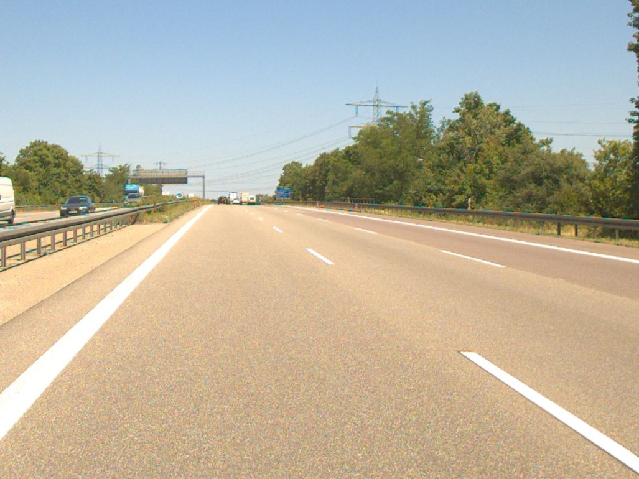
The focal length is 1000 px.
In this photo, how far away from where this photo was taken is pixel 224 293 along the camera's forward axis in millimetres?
15183

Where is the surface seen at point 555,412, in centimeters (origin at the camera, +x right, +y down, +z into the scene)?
(165, 116, 724)

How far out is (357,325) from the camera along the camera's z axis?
11815 millimetres

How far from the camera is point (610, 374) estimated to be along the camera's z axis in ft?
29.4

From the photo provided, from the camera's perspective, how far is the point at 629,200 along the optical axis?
138ft

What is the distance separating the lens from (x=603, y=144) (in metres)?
48.9

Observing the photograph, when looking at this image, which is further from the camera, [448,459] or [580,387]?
[580,387]

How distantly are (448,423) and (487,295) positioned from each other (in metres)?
9.12

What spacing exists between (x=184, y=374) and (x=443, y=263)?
14592 mm

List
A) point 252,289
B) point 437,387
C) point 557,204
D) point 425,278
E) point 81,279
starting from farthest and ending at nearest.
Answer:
point 557,204 → point 425,278 → point 81,279 → point 252,289 → point 437,387

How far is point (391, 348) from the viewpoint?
10132 mm

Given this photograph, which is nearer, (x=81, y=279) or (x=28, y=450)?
(x=28, y=450)

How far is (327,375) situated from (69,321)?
14.5ft

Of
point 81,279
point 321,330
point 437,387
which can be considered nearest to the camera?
point 437,387

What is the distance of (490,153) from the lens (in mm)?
74185

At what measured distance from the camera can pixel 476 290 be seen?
16.5 metres

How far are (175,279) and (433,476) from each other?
40.2ft

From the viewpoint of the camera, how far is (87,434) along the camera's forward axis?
6.34 metres

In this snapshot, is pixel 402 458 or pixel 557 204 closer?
pixel 402 458

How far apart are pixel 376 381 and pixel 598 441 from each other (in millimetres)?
2229

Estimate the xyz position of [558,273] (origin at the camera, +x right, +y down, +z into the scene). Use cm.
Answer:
(472, 63, 2036)

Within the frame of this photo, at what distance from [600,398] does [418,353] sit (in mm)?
2305

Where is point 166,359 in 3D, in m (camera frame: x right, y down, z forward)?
(-1.40, 1.05, 9.18)
